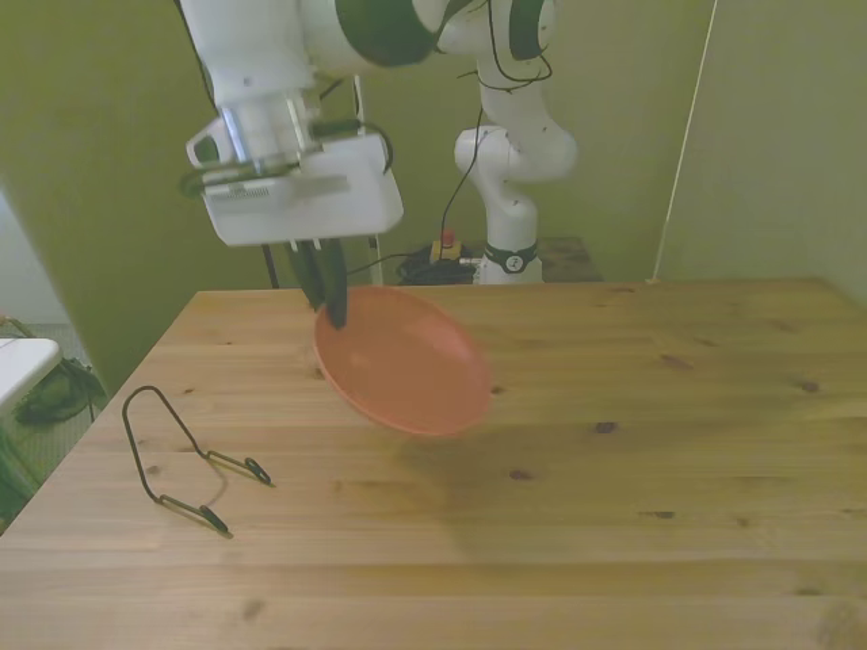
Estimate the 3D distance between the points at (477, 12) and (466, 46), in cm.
5.7
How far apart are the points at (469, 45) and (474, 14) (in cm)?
5.0
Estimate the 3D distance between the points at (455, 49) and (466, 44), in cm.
2.9
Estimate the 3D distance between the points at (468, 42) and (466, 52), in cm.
2.5
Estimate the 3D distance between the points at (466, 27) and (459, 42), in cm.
2.8
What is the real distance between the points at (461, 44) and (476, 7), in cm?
6.4
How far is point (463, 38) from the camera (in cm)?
78.0
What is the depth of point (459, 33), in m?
0.776
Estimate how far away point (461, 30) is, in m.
0.772
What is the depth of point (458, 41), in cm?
78.9
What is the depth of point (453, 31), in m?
0.780
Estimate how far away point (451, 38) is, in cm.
79.0
